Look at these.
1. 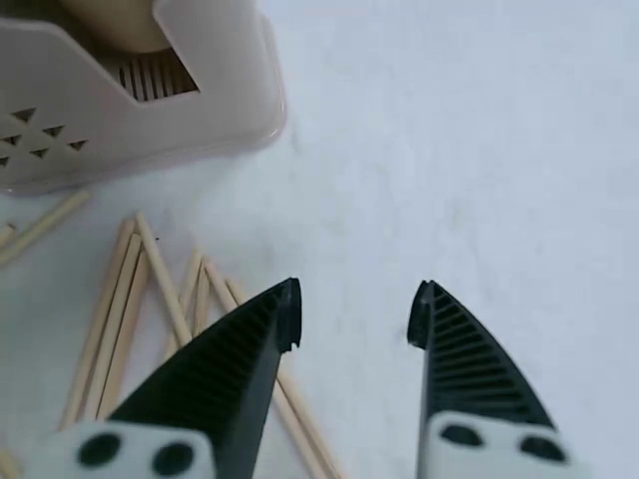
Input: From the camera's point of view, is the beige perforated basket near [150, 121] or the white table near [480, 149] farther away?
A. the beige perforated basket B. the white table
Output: B
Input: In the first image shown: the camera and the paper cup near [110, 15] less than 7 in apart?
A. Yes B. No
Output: A
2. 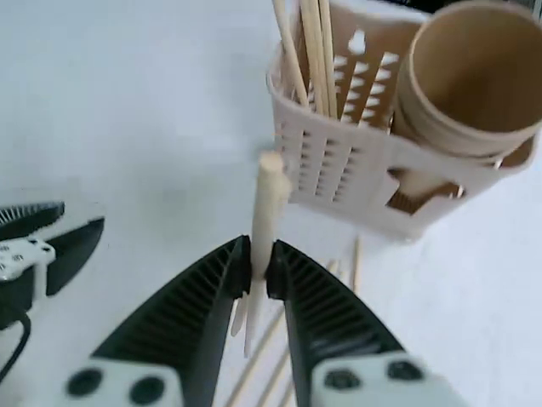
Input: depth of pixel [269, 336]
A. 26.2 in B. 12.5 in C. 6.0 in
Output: B
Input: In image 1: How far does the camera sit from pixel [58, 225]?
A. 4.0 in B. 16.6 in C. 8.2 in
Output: C
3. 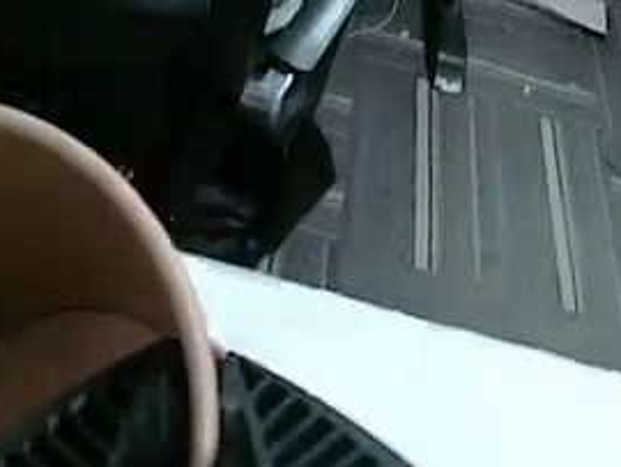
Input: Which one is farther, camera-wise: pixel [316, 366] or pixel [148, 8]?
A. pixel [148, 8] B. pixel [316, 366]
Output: A
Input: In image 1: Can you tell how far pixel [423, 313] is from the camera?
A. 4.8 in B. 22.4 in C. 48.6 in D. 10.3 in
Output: A
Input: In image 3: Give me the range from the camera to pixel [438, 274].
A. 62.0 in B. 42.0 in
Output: A
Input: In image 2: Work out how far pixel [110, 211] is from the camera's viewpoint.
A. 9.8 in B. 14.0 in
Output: B
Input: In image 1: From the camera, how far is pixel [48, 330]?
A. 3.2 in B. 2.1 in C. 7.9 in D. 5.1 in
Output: C
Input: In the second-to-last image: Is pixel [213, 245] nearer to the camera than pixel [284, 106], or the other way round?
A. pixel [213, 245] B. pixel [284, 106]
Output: B
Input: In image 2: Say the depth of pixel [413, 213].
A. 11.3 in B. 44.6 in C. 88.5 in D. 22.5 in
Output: A
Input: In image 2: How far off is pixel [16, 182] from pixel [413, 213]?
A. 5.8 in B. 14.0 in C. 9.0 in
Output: B
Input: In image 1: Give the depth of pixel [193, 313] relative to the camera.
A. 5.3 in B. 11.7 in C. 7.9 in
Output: C
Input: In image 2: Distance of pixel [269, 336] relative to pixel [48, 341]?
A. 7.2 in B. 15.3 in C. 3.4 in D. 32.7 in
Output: A
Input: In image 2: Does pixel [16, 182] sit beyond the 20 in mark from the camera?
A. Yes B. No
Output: B
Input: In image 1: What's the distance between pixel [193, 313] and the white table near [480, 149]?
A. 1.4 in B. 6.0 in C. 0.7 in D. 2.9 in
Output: B
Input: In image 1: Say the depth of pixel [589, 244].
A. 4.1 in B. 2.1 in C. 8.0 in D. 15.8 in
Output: C
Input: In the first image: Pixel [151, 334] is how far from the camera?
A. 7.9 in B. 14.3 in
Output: A
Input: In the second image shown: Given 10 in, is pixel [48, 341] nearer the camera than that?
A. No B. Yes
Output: A
